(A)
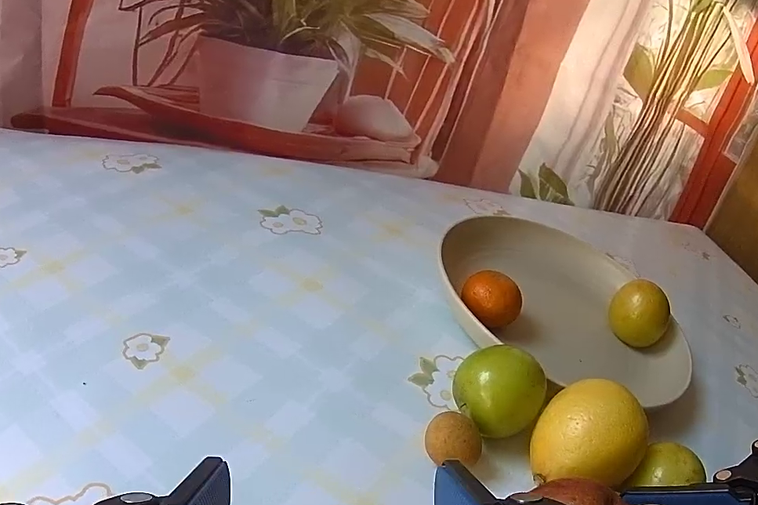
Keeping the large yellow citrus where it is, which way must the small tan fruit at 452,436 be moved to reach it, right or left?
right

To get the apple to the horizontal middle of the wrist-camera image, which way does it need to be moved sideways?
left

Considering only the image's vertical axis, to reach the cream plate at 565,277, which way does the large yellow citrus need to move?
up

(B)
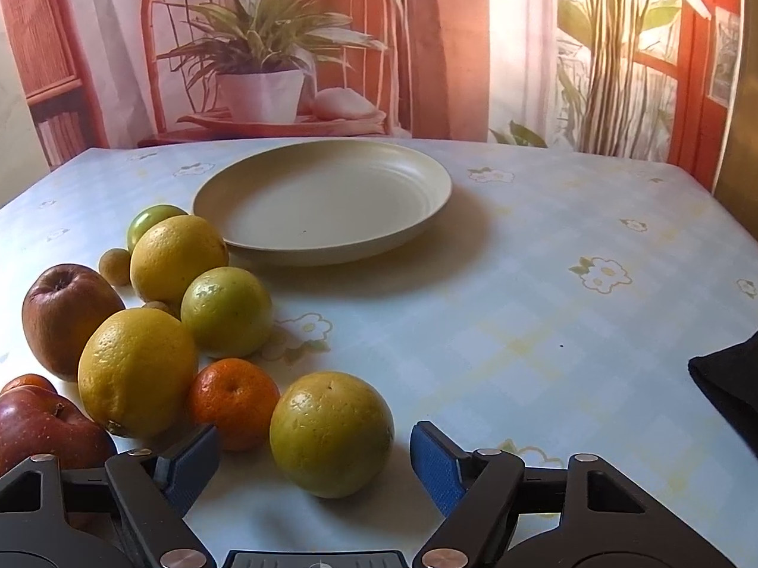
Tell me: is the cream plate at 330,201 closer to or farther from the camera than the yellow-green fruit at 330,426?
farther

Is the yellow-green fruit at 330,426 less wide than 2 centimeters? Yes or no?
No.

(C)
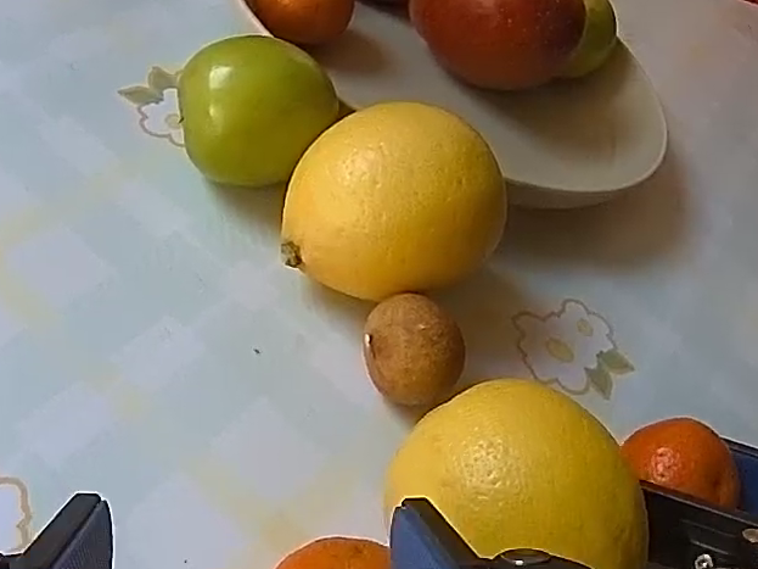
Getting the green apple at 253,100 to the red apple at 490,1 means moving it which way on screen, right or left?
right

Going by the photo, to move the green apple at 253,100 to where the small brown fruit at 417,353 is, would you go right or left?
right

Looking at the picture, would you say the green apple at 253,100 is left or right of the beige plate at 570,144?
left

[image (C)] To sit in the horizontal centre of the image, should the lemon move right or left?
left

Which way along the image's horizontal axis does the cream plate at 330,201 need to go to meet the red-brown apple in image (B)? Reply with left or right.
left

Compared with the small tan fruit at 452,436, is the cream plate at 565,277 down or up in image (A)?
up

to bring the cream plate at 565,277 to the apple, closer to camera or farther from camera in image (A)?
closer

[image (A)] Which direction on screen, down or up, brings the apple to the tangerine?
up

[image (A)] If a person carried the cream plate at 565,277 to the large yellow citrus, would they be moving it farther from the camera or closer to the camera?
closer

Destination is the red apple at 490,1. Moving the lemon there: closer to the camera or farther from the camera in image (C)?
farther

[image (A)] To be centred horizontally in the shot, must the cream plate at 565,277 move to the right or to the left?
left

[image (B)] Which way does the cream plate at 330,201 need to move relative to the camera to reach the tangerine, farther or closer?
closer

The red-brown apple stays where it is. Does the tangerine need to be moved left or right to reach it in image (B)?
left

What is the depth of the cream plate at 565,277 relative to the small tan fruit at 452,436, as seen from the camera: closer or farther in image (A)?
farther

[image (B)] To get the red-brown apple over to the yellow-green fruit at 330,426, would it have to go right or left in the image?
right

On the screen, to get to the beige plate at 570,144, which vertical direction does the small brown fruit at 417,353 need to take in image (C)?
up

